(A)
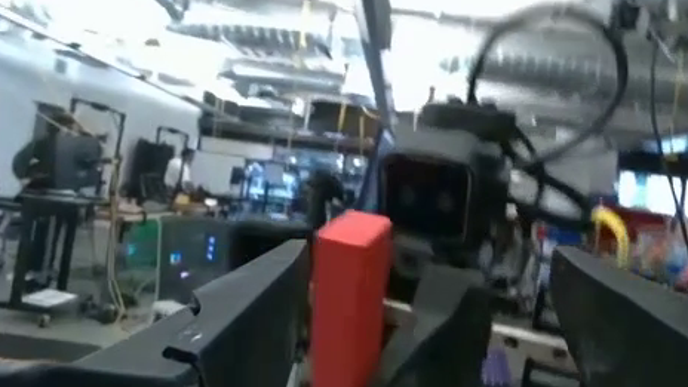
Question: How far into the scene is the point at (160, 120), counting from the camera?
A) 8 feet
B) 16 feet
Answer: B)

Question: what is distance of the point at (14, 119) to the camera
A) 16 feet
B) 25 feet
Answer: A)

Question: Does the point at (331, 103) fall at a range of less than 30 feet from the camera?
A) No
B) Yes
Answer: B)

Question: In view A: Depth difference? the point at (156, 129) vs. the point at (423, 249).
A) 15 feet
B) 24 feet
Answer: A)

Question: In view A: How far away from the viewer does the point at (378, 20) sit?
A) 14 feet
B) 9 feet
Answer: B)

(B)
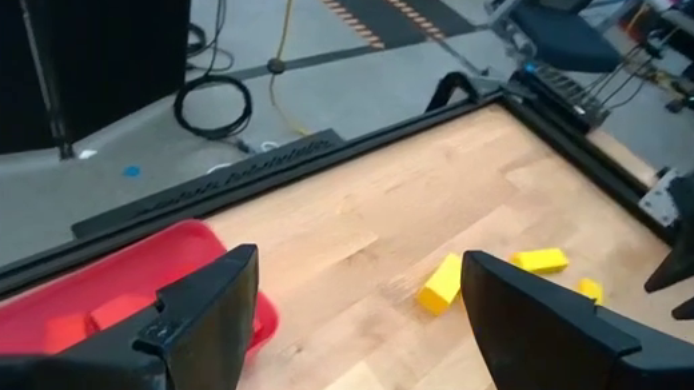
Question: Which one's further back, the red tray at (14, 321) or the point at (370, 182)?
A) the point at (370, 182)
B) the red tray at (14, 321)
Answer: A)

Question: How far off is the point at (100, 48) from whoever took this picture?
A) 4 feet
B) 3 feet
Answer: A)

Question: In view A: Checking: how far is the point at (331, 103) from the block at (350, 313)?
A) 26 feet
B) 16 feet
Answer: B)

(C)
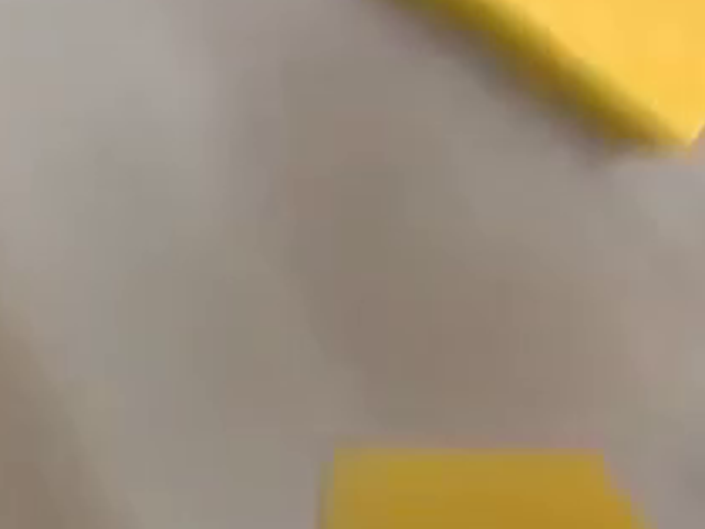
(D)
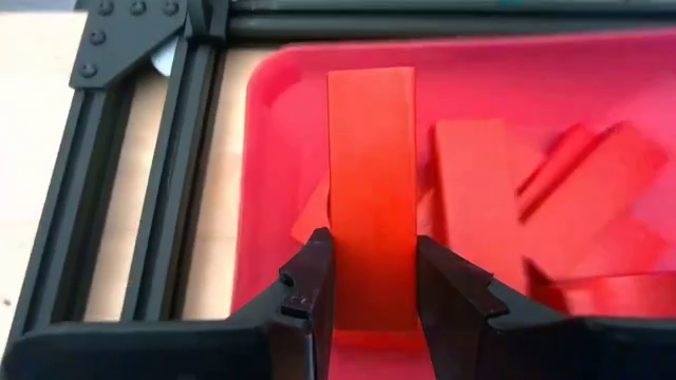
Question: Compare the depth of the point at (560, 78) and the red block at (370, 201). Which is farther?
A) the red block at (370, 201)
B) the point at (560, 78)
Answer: B)

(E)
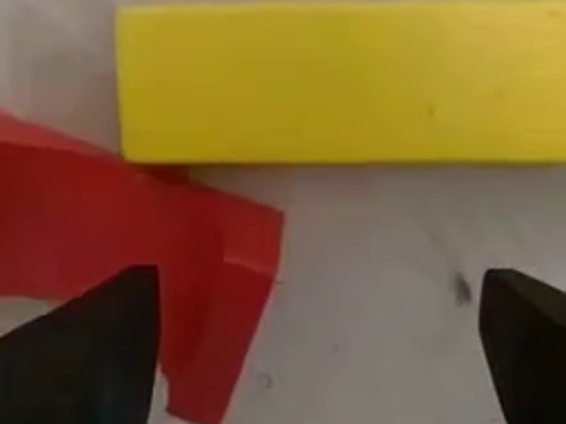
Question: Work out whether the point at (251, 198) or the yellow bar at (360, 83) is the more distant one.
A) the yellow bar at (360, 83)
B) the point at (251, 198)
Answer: B)

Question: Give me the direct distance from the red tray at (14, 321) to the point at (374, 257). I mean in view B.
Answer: 1 foot.

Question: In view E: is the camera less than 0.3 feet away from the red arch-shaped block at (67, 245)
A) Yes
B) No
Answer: B)

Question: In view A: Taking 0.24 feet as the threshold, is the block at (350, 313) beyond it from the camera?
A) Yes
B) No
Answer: A)

